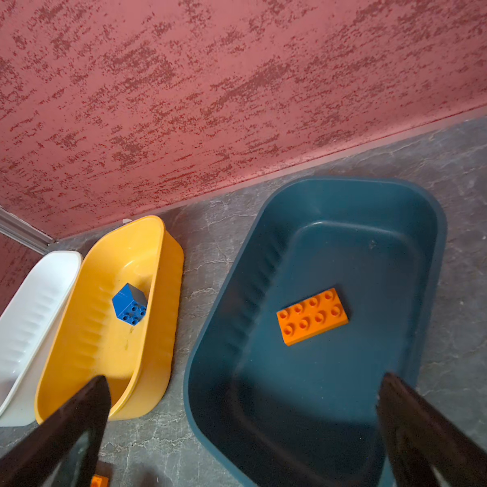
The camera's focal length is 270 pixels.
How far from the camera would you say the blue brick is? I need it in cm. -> It's 37.0 centimetres away.
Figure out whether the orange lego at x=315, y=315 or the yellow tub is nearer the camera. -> The orange lego sits closer.
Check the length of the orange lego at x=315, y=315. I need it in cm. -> It's 6.2 centimetres long.
